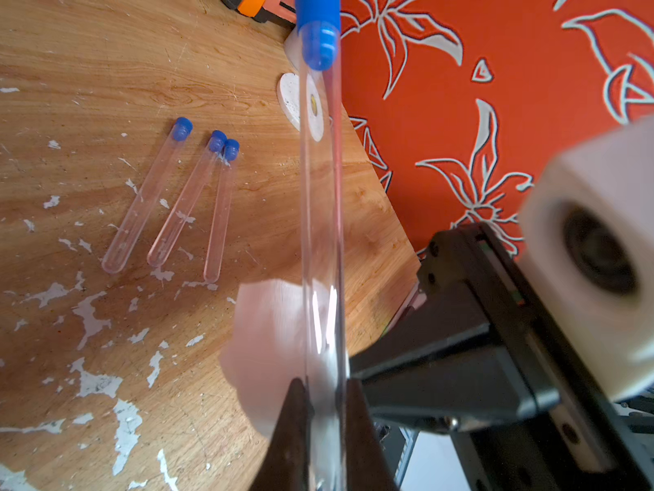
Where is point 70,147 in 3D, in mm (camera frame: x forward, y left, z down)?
(212, 198, -71)

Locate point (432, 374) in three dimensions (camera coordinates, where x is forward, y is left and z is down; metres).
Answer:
(0.100, -0.038, 0.043)

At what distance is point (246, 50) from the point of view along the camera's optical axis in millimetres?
419

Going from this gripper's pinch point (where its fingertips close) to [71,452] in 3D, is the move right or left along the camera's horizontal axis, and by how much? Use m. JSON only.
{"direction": "left", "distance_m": 0.150}

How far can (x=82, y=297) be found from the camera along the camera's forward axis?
0.190m

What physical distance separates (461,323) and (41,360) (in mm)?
233

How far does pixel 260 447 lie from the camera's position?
0.241 metres

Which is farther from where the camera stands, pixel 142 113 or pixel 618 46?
pixel 618 46

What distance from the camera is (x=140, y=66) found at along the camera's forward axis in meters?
0.279

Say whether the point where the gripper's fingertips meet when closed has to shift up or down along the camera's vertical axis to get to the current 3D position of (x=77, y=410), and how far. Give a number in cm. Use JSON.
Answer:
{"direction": "down", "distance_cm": 4.6}

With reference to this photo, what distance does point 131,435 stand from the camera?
0.185 meters

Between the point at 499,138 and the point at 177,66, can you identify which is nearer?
the point at 177,66

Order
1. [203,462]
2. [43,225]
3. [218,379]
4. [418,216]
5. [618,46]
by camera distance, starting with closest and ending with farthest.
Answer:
1. [43,225]
2. [203,462]
3. [218,379]
4. [618,46]
5. [418,216]

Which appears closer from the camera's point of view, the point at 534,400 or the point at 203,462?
the point at 534,400

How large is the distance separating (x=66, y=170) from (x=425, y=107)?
619 millimetres

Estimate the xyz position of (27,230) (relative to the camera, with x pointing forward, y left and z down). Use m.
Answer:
(0.181, 0.194, -0.009)

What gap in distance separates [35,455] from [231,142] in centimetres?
27.3

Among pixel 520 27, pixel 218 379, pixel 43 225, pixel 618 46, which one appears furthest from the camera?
pixel 520 27

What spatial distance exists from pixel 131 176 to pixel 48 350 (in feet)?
0.436

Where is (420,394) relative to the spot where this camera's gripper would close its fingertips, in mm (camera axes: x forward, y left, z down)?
(1, -32, 1)

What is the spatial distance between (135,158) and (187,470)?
237 mm

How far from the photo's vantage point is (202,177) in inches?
11.26

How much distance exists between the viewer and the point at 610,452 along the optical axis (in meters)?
0.090

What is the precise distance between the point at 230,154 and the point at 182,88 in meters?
0.086

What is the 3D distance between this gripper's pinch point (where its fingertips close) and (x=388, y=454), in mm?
322

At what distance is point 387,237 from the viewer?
1.801 ft

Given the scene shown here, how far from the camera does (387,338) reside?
10.9 centimetres
